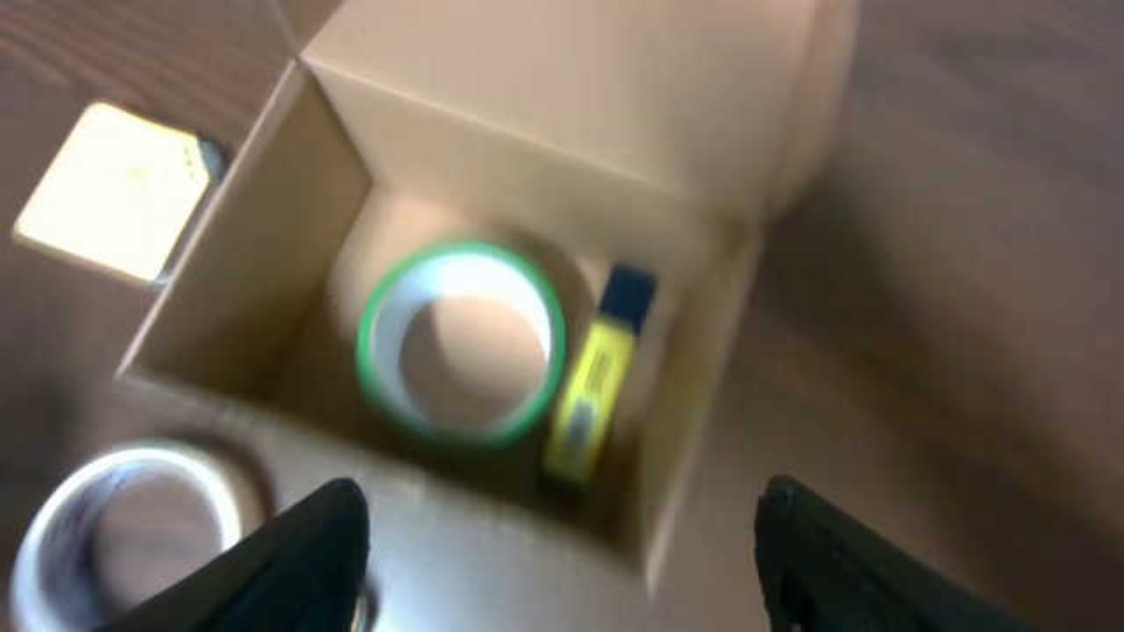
One statement says the white tape roll at (53, 596) is right of the image centre; another says it is left. Which should be rejected, the second or the first? -> The first
If the hand sits mid-frame, which side of it, left or right, has more room to spare because of the white tape roll at (53, 596)? -> Right
